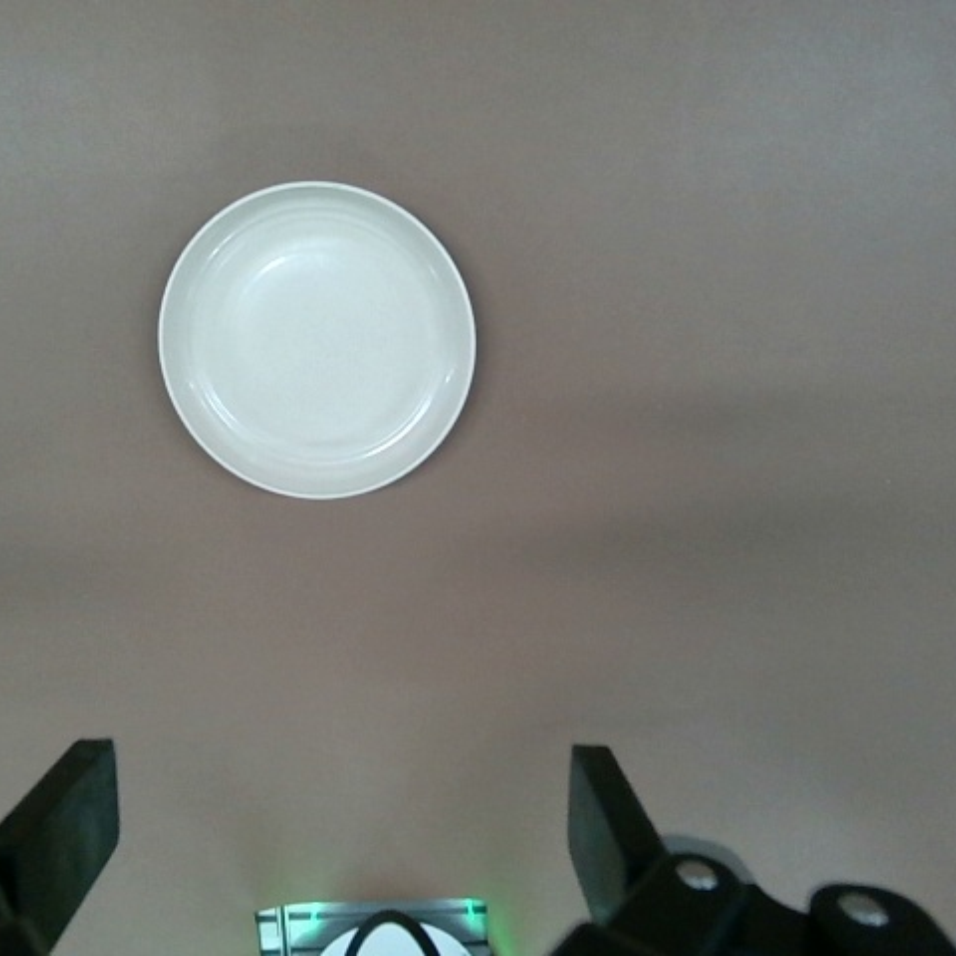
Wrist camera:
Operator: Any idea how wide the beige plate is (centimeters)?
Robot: 19.9
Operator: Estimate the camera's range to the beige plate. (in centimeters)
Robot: 50.3
